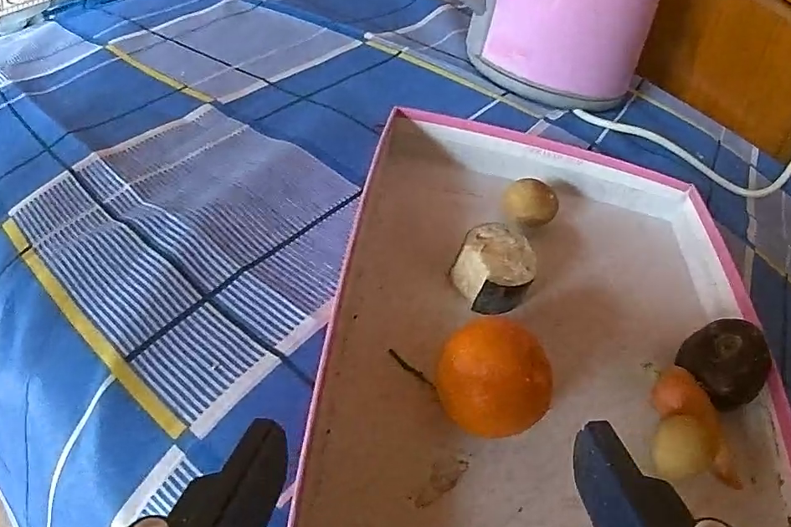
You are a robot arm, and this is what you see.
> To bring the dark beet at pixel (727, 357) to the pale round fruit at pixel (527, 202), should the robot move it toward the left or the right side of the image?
left
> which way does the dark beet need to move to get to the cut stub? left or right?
left
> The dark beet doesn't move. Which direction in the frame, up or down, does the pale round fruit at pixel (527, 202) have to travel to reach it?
down
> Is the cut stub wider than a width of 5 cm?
No.
